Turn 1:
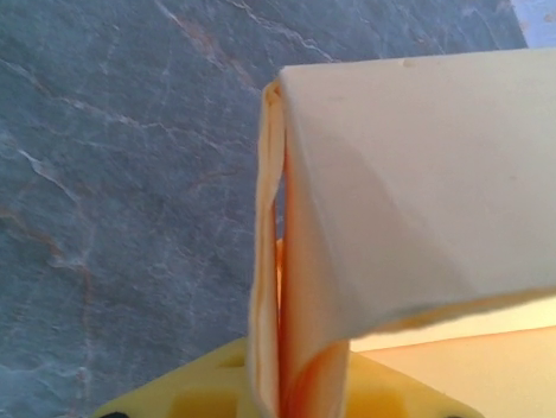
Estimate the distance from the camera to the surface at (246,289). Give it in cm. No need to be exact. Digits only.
21
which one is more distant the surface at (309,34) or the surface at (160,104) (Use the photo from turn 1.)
surface at (309,34)
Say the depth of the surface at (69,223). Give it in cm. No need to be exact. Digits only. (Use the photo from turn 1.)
16
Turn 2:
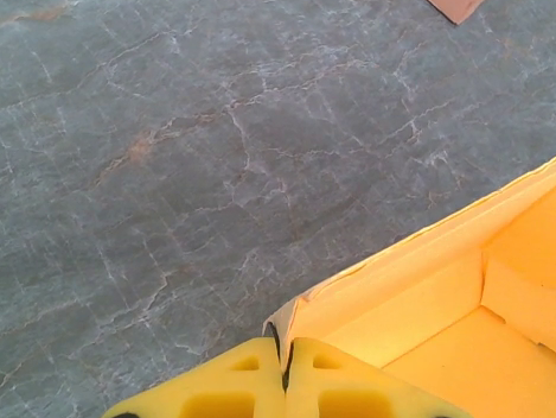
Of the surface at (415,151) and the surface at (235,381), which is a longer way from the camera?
surface at (415,151)
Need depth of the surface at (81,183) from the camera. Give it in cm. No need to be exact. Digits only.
24
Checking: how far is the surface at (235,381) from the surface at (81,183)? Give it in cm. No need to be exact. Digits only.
19
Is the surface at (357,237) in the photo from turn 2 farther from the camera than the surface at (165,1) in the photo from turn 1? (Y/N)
Y
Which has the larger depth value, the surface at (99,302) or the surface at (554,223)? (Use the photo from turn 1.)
surface at (99,302)
